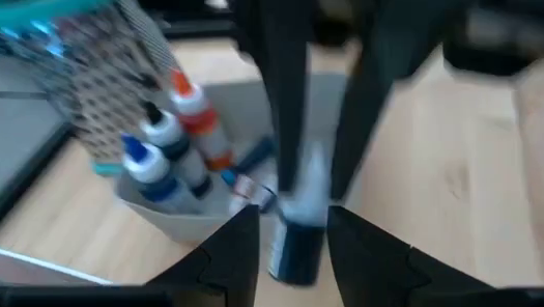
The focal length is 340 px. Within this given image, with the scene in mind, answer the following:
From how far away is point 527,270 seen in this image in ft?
0.788

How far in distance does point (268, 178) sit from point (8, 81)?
312.8 cm

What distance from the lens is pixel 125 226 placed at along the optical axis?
33.9 centimetres

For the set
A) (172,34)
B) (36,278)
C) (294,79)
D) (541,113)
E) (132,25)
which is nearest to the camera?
(294,79)

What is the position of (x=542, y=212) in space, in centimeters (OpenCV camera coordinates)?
(21.4, 4.6, 26.6)

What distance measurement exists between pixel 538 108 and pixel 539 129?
0.029 m

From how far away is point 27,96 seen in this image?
93.80 inches

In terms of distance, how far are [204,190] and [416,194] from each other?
20.0 centimetres

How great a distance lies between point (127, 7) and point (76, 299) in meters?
0.321

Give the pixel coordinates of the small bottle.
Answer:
(295,247)

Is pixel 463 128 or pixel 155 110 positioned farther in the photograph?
pixel 463 128

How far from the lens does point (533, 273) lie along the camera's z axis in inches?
9.39

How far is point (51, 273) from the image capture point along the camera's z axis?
0.730 ft

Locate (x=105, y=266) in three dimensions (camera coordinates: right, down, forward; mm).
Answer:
(-160, 108, 312)

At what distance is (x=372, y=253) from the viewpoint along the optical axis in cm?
7.2

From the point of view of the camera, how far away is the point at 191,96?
11.65 inches

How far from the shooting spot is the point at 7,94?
245.2 cm

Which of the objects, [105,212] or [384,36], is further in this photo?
[105,212]
